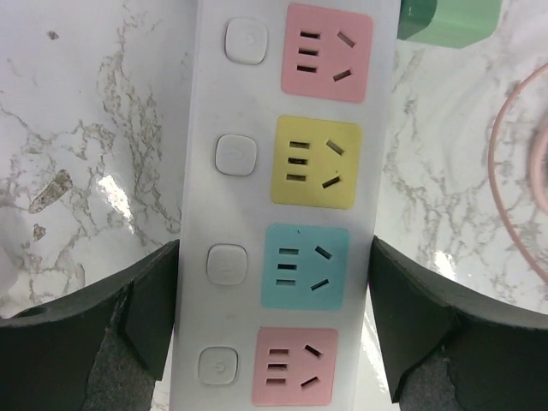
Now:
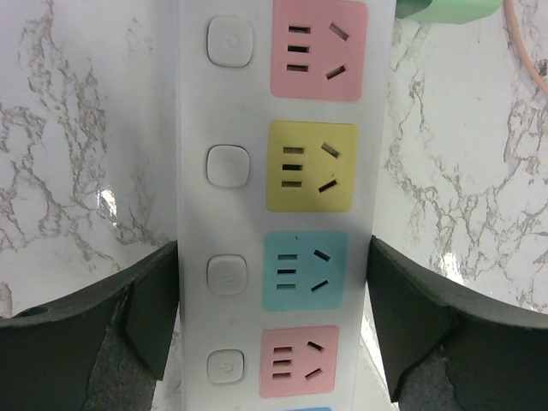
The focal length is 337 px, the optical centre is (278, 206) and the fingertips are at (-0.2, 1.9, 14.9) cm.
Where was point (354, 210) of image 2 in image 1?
[356, 208]
